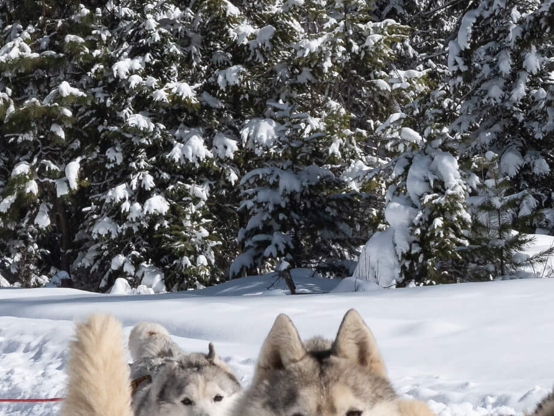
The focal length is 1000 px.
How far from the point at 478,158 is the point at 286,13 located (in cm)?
481

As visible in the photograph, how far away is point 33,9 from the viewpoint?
15.8 m

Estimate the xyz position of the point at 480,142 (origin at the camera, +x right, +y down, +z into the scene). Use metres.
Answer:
(2.84, -0.90, 14.78)

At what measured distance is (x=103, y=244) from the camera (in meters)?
14.9

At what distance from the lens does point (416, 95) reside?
46.6ft

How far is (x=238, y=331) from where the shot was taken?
9.09m

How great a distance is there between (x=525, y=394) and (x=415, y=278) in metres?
5.48

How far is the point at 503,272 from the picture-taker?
1221 cm

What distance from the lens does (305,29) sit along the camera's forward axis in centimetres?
1568

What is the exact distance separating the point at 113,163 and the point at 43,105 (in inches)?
53.3

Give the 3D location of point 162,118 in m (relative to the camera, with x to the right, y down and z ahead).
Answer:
(-1.76, -1.36, 15.25)

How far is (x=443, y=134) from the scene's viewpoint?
11.6 m

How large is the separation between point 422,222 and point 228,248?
5351 mm

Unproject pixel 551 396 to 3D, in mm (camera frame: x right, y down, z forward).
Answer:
(937, 655, 3562)

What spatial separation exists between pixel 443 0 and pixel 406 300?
11.5 m

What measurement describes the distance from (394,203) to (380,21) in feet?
20.7

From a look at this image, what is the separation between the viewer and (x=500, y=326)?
316 inches

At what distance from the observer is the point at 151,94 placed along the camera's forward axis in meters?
14.6
